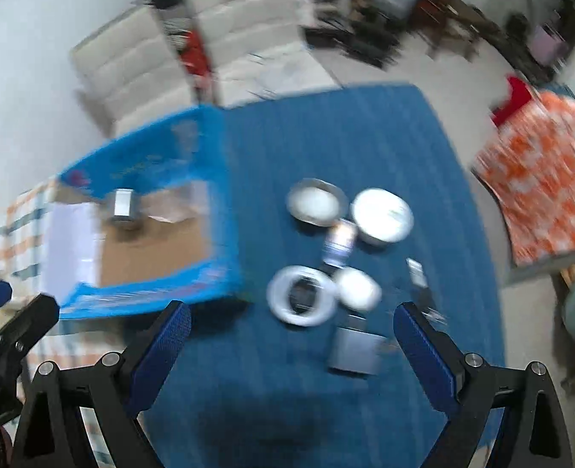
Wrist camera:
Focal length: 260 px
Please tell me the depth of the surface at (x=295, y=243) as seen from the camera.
375mm
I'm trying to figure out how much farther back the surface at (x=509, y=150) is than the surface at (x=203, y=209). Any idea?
143mm
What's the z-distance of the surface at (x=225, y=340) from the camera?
345mm
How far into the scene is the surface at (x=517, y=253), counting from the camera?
573mm
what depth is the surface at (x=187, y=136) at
376mm
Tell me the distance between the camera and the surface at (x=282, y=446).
287mm
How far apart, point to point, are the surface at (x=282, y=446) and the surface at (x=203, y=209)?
372mm
